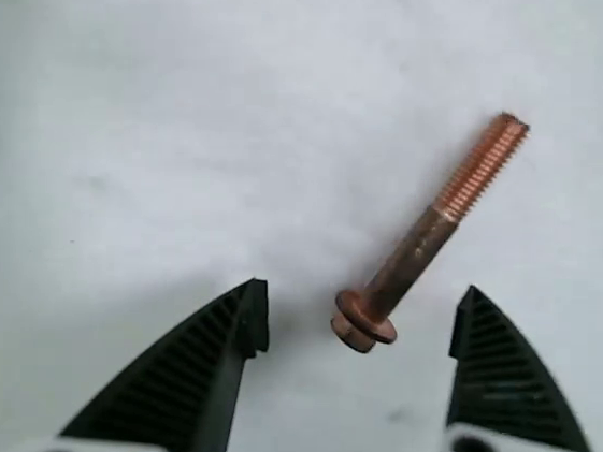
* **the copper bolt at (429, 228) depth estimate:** 0.139 m
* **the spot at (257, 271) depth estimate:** 0.145 m
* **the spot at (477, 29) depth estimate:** 0.121 m
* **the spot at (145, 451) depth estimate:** 0.073 m
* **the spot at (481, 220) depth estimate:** 0.145 m
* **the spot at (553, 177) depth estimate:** 0.141 m
